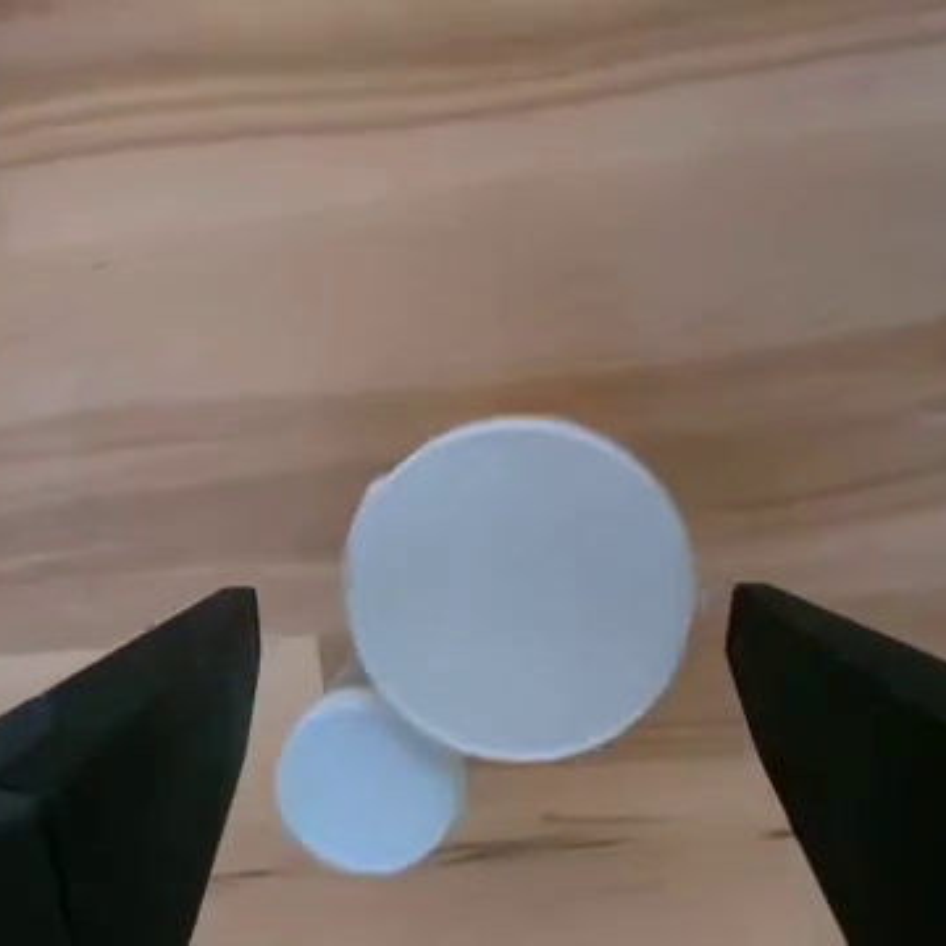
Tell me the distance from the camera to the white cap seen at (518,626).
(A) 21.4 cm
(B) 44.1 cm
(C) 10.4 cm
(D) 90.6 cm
(C) 10.4 cm
